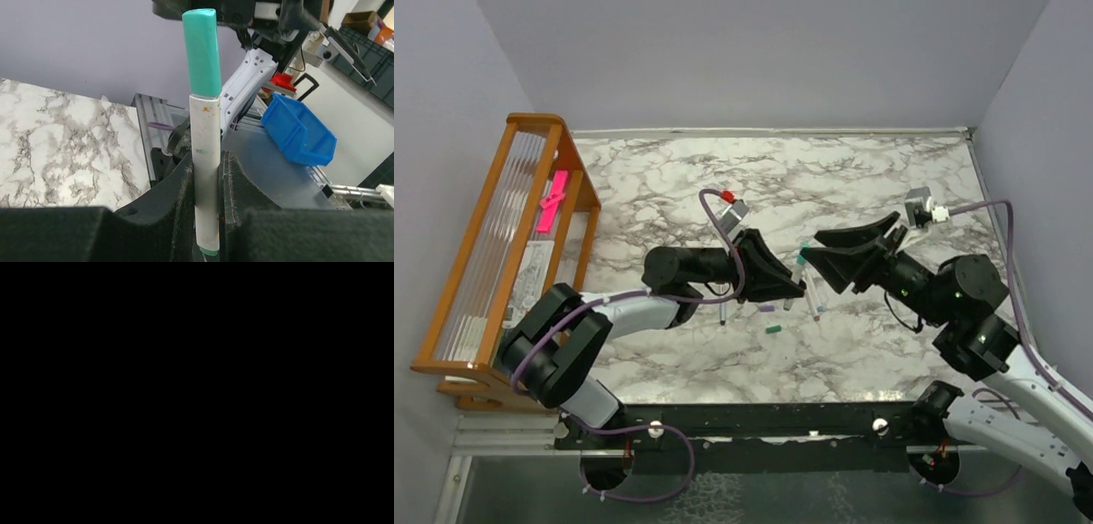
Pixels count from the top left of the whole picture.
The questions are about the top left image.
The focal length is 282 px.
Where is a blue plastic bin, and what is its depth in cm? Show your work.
Pixel: (298, 130)
Edge pixels: (269, 105), (328, 164)
Apparent span = √((328 − 269)² + (164 − 105)²) = 83 px
Physical span ≈ 26.0 cm
Depth = focal length × physical span ÷ apparent span = 282 × 26.0 ÷ 83 = 88.3 cm
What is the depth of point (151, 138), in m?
0.619
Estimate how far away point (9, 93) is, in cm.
52.8
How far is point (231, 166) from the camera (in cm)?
11.7
